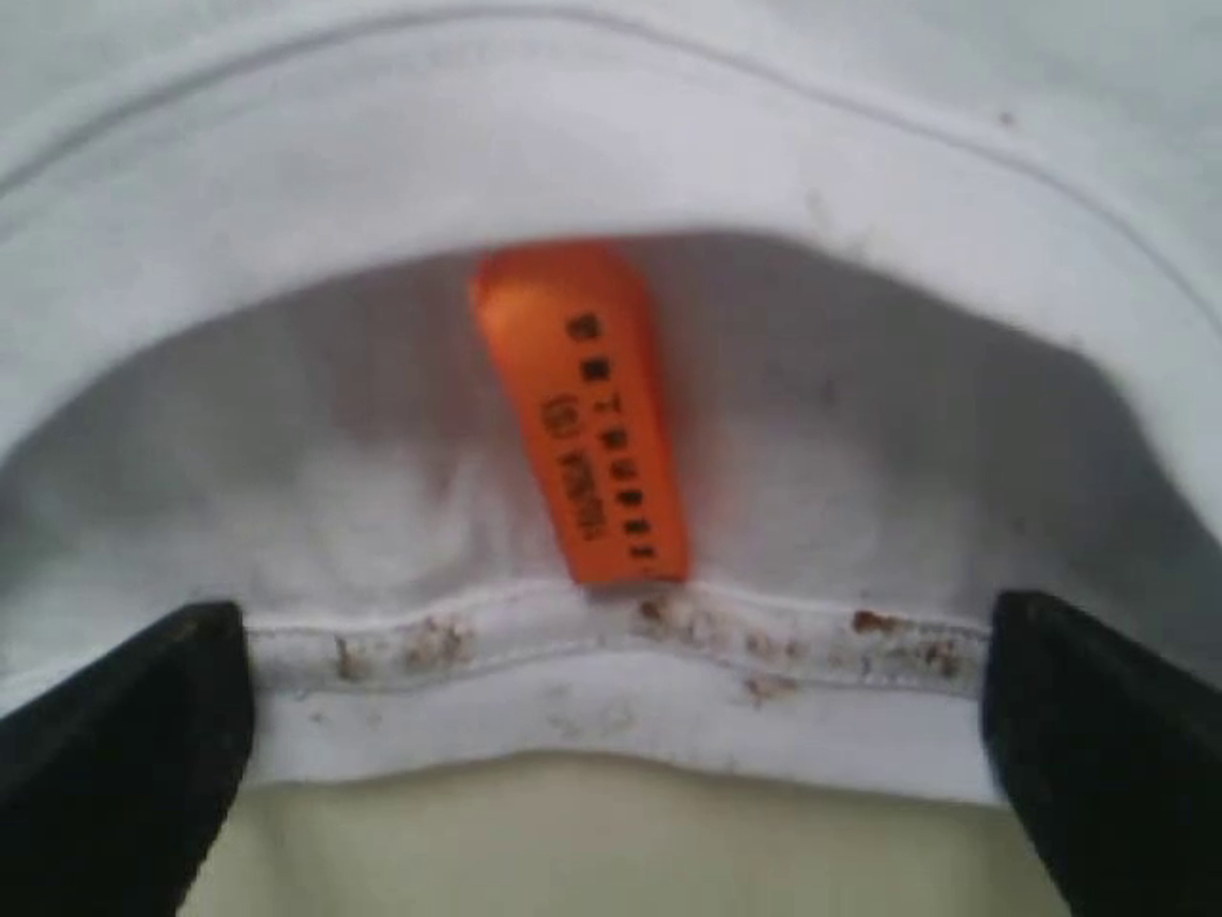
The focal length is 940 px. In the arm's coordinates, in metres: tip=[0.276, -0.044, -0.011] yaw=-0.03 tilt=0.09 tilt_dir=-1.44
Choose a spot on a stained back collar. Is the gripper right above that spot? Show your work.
Stained back collar: pixel (631, 652)
Going straight down, the gripper lands at: (619, 654)
Error right in the picture ~ 0.001 m
Error up in the picture ~ 0.000 m
Picture right, in the arm's axes = (cos(yaw), sin(yaw)) = (cos(-0.03), sin(-0.03)) = (1.000, -0.030)
Picture up, in the arm's axes = (-sin(yaw), cos(yaw)) = (0.030, 1.000)
Move = error right * picture right + error up * picture up = 0.001 * (1.000, -0.030) + 0.000 * (0.030, 1.000) = (0.001, 0.000) m
Goal = tip + move = (0.276, -0.044) + (0.001, 0.000) = (0.277, -0.044) m
Distance to move = sqrt(0.001**2 + 0.000**2) = 0.001 m
Lined up (within 0.02 m)? 0.001 < 0.02, so yes
